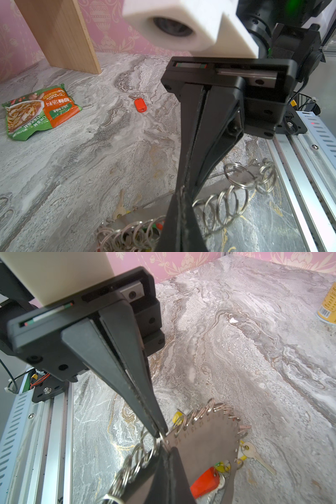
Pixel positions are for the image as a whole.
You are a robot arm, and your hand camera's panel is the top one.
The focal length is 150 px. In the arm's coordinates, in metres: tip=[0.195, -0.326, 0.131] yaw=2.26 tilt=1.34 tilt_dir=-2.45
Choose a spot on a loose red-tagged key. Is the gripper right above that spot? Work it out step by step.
Loose red-tagged key: pixel (139, 104)
Spot straight below the gripper: (180, 250)
Gap right in the image ≈ -0.093 m
Gap up in the image ≈ 0.249 m
Image right, in the arm's axes = (cos(yaw), sin(yaw)) = (cos(2.26), sin(2.26)) = (-0.636, 0.772)
Image up, in the arm's axes = (-sin(yaw), cos(yaw)) = (-0.772, -0.636)
Move = gap right × image right + gap up × image up = -0.093 × (-0.636, 0.772) + 0.249 × (-0.772, -0.636) = (-0.133, -0.230) m
Goal = tip + move = (0.195, -0.326) + (-0.133, -0.230) = (0.062, -0.556) m
Length of the move = √((-0.133)² + (-0.230)²) = 0.266 m
Lined up (within 0.02 m)? 0.266 ≥ 0.02, so no
